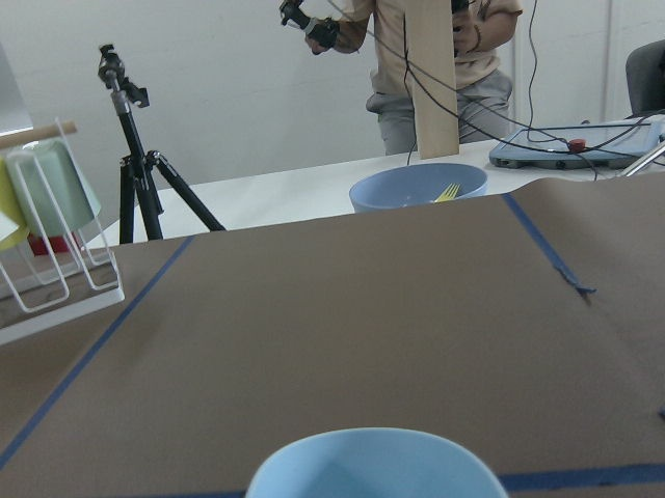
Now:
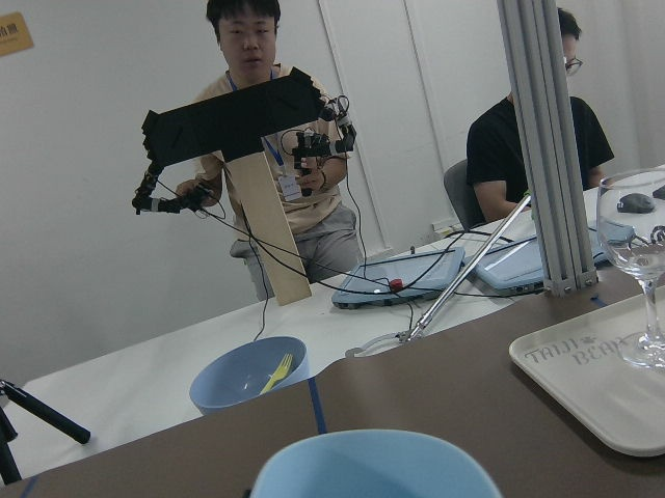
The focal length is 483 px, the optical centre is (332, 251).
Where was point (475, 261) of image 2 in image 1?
out of view
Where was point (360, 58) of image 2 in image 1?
out of view
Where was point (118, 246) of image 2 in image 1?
[242, 94]
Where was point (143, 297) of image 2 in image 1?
[258, 152]
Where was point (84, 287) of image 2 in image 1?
[204, 131]
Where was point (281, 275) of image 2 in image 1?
[431, 122]
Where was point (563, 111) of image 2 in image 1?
out of view
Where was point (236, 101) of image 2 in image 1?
out of view
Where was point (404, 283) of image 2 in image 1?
[587, 145]
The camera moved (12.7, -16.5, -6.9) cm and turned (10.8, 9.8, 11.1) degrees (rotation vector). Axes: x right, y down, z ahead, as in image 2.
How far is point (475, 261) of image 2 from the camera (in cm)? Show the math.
Same point in image 1: out of view, so can't triangulate
Depth by eye ≈ 105.2 cm
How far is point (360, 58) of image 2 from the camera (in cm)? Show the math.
Same point in image 1: out of view, so can't triangulate
Depth by eye ≈ 243.9 cm
